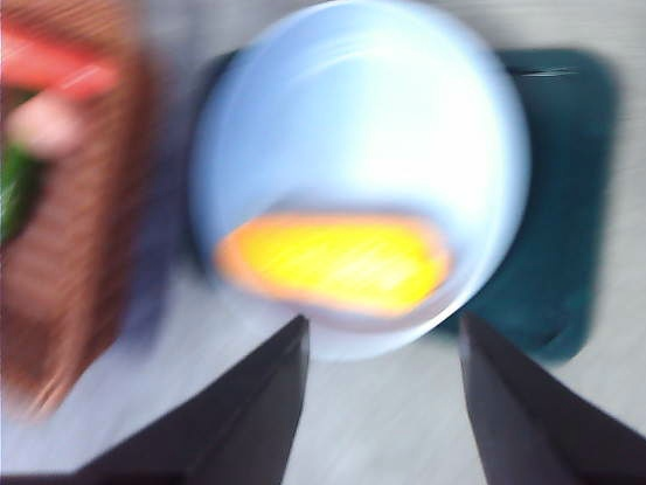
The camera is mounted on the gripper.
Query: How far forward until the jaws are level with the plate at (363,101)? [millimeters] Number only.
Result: 212
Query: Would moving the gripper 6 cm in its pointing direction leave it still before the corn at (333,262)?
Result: yes
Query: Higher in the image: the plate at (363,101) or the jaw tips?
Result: the plate at (363,101)
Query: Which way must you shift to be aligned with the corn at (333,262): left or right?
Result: left
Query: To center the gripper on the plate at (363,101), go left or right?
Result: left
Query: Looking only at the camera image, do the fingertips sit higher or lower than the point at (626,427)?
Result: higher
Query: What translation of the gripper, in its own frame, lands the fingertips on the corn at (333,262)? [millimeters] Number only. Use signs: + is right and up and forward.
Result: [-26, -54, 137]
